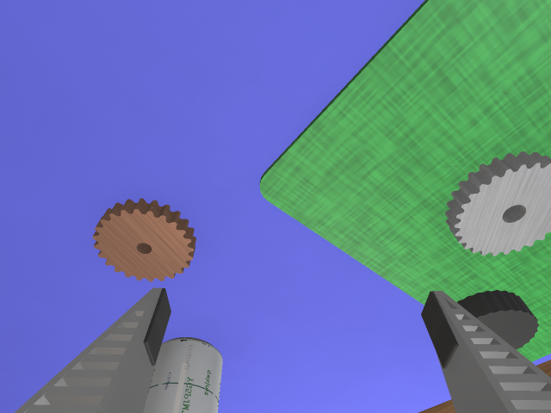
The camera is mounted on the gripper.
Which object has the greater depth, the gear seen at 146,228 or the cap seen at 503,316?
A) the cap
B) the gear
A
how far between the spot at pixel 449,406 and the spot at pixel 228,186
A) 0.35 m
B) 0.65 m
B
How far does the spot at pixel 272,35 lie from the point of view of this shot?
A) 0.07 m
B) 0.04 m
C) 0.14 m
C
Please report the distance between the lens and the spot at pixel 405,307.
A) 0.24 m
B) 0.17 m
A
distance from camera to the spot at pixel 228,186?
A) 0.35 m
B) 0.18 m
B
